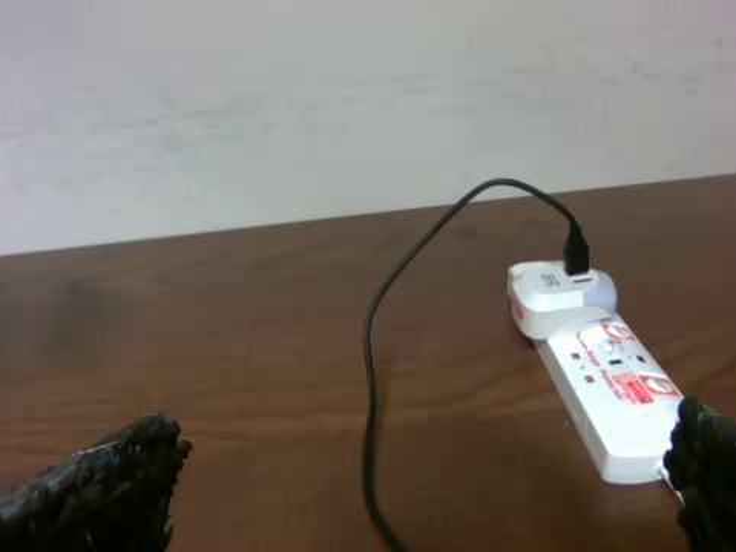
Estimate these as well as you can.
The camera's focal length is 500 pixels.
Which side of the fingers is the socket at pixel (618, 390) on, and how far over? Use millimeters. Leave out the unit. Use signs: + is right.
121

Figure out whether the white adapter at pixel (557, 296) lies left or right of the hand.
right

how far forward must the claw go to be level with the socket at pixel (618, 390)
Use millimeters. Leave out the unit.
166

How far is it, along the gripper's heading, from the fingertips to the white adapter at pixel (557, 296)? Use millimeters. Leave out the unit.
227

